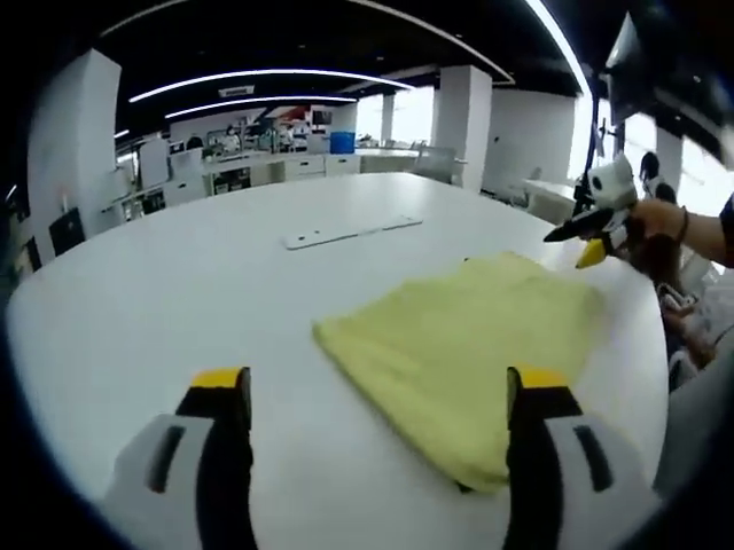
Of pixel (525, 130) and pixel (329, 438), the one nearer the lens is pixel (329, 438).
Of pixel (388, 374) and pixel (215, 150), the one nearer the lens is pixel (388, 374).
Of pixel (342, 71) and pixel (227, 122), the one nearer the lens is pixel (342, 71).
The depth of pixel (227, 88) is 3.80 metres.
